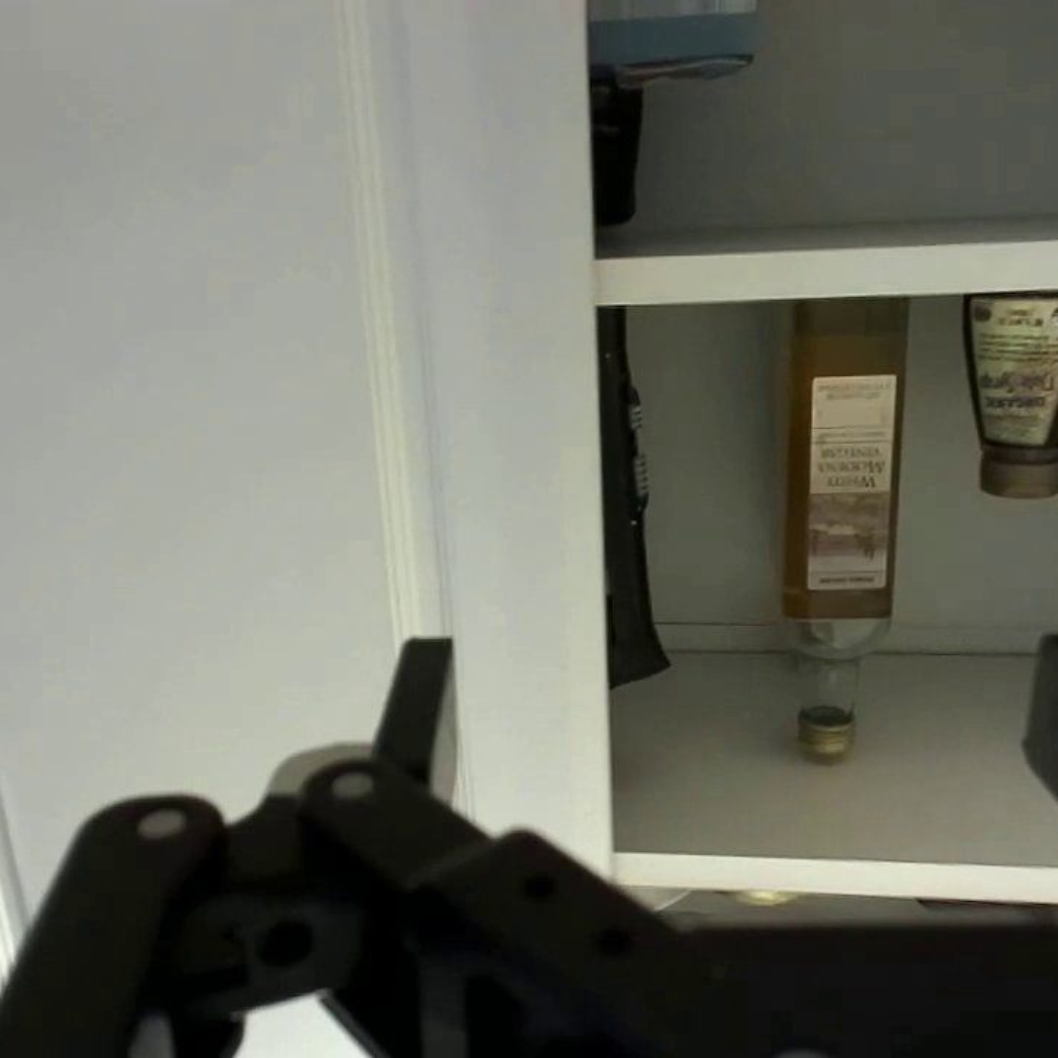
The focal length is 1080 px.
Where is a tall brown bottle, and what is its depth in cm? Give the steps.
Position in the image: (847, 332)
Edges: (786, 461), (896, 466)
Apparent span = sqrt((896 - 786)^2 + (466 - 461)^2) = 110 px
Actual span: about 5.3 cm
Depth = focal length * actual span / apparent span = 1080 * 5.3 / 110 = 52.0 cm
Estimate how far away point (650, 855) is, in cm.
52.8
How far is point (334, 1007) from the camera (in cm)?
11.6
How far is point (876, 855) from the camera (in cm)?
52.4
